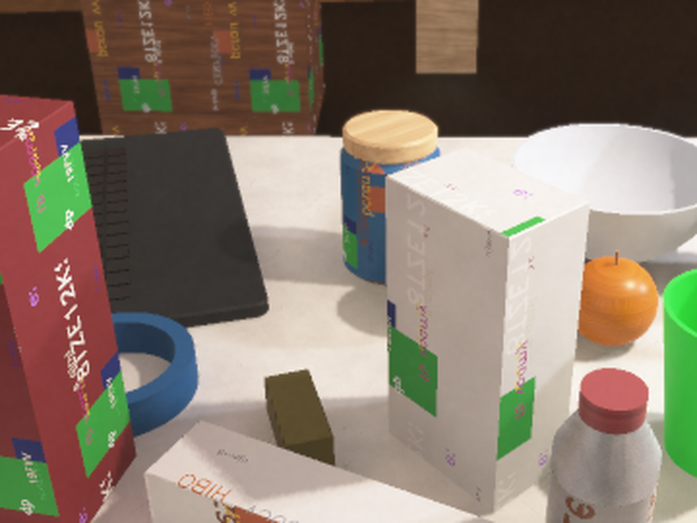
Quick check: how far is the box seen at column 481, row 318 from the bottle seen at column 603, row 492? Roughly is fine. Approximately 98 mm.
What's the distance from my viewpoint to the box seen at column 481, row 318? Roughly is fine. The camera is 451 mm from the box seen at column 481, row 318.
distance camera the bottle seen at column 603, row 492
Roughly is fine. Around 406 mm.
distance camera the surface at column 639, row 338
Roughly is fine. Looks like 628 mm.
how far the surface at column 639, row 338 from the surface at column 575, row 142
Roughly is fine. That's roughly 217 mm.
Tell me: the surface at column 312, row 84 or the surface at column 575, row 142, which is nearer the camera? The surface at column 575, row 142, it seems.
